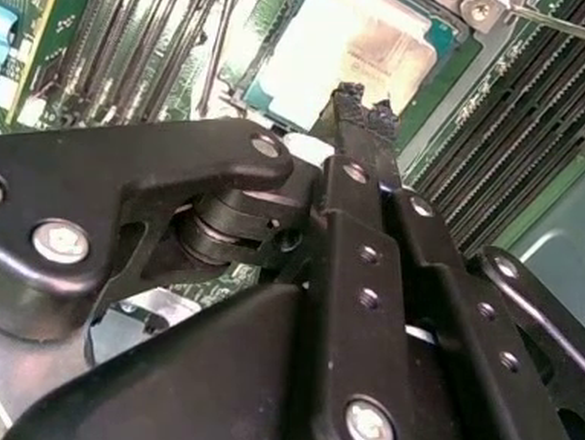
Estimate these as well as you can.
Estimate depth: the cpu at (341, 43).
~174 mm.
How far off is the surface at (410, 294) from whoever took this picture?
~107 mm.
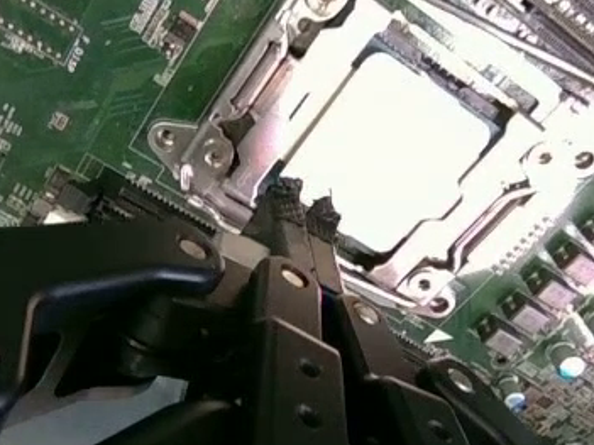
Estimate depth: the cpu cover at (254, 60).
~162 mm.
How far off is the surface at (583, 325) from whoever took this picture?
~211 mm.
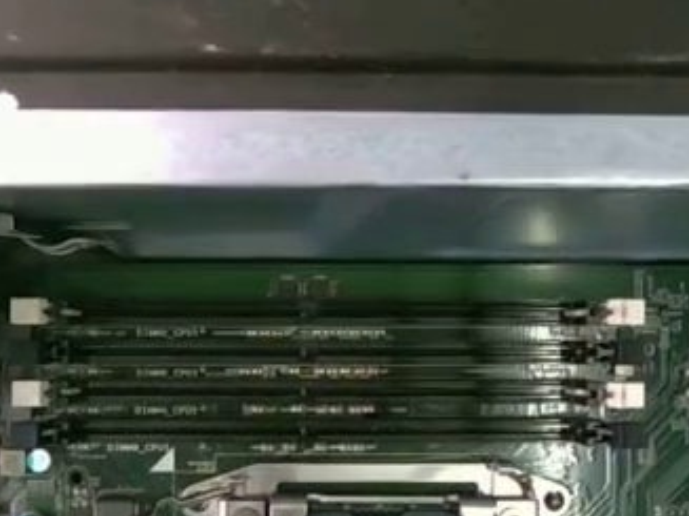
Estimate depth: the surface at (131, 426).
~211 mm.
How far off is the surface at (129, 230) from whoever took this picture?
~195 mm.
